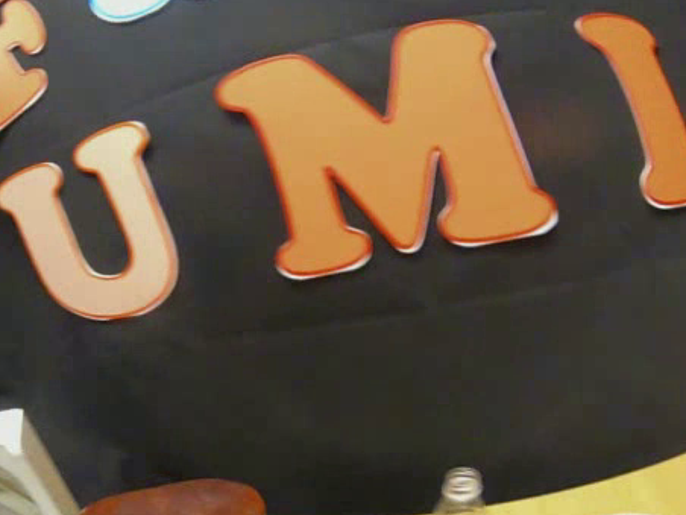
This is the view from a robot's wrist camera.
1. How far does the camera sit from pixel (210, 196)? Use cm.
Roughly 66.3 centimetres from the viewpoint.
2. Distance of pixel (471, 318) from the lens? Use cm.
That's 66.4 centimetres.
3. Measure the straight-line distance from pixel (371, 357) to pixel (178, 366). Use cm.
Best guess: 30.8 centimetres.
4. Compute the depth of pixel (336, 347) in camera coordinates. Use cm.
It's roughly 68.7 centimetres from the lens.
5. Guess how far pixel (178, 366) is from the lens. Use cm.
Close to 72.3 centimetres.
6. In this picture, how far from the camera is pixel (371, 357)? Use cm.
I'd estimate 68.5 centimetres.
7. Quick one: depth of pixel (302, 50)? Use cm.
Its depth is about 61.7 centimetres.
